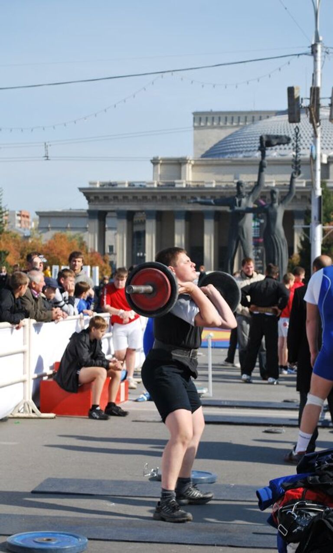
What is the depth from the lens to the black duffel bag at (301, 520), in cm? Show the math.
Edge pixels: (321, 504), (286, 543)
Actual span across the view: about 23.9 cm
Span in the image = sqrt((321 - 286)^2 + (543 - 504)^2) = 52 px
Focal length: about 1090 px
Depth = focal length * actual span / span in the image = 1090 * 23.9 / 52 = 501.0 cm
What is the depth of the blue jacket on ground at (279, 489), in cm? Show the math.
Edge pixels: (260, 510), (305, 473)
Actual span across the view: about 29.3 cm
Span in the image = sqrt((305 - 260)^2 + (510 - 473)^2) = 58 px
Depth = focal length * actual span / span in the image = 1090 * 29.3 / 58 = 550.6 cm
